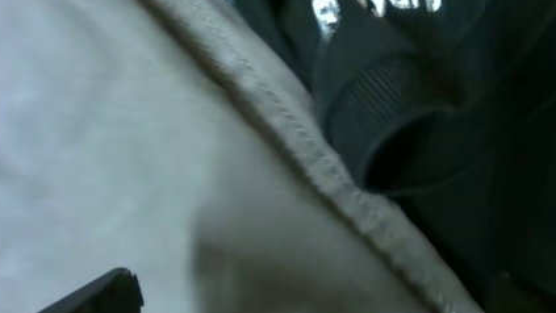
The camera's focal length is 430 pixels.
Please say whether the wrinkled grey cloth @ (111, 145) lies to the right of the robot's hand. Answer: No
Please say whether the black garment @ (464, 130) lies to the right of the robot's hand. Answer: Yes
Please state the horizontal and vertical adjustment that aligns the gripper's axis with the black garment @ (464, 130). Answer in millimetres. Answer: 40 mm right and 26 mm up
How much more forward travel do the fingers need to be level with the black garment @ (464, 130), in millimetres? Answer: 30 mm
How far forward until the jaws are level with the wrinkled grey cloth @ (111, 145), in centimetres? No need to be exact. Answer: 4 cm
